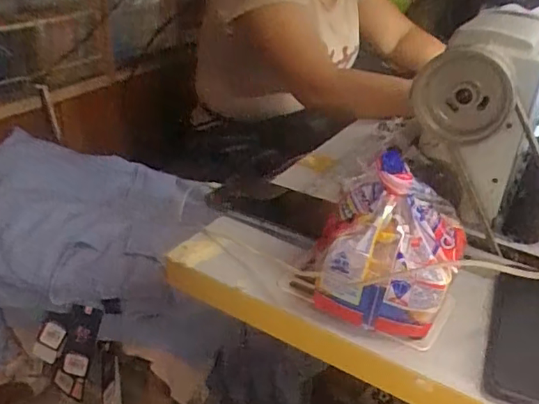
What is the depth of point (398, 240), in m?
0.417
